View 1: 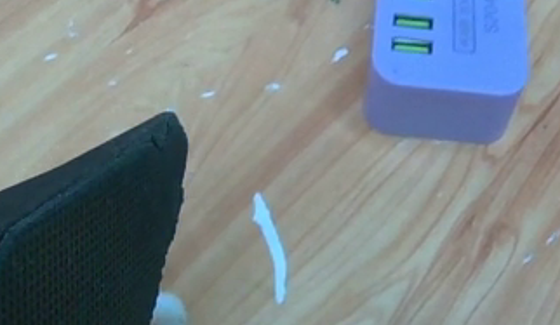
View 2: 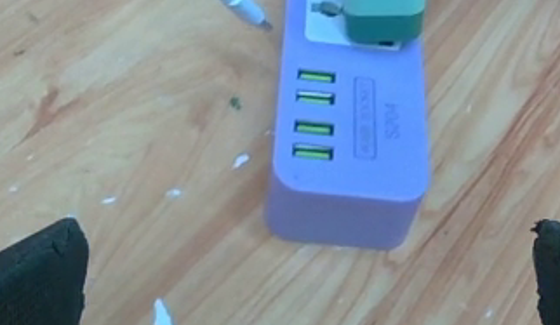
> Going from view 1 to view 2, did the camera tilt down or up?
up
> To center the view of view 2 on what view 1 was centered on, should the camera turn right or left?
left
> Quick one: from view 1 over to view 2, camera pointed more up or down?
up
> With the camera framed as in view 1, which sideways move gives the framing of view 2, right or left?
right
